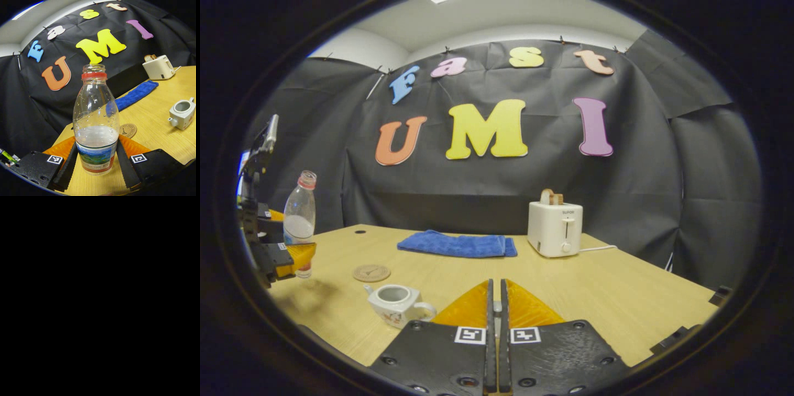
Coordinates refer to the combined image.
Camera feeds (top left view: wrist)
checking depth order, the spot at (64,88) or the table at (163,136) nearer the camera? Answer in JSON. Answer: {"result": "table at (163,136)"}
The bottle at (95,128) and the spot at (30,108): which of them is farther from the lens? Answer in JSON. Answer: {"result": "spot at (30,108)"}
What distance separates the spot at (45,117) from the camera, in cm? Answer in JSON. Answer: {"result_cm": 69.7}
